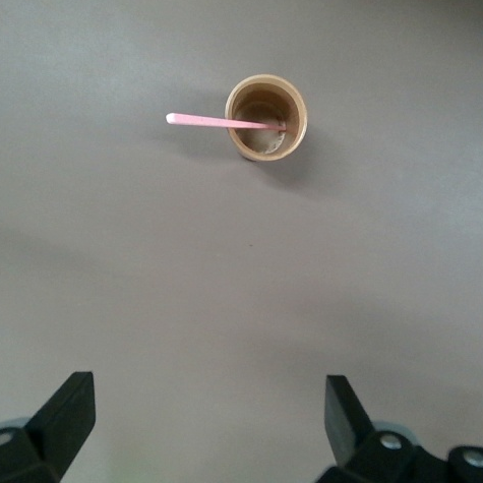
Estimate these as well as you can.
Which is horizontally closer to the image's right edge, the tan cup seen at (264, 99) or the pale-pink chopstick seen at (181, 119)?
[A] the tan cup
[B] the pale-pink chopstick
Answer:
A
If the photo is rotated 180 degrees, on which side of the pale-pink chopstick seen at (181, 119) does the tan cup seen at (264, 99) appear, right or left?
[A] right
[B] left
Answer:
B
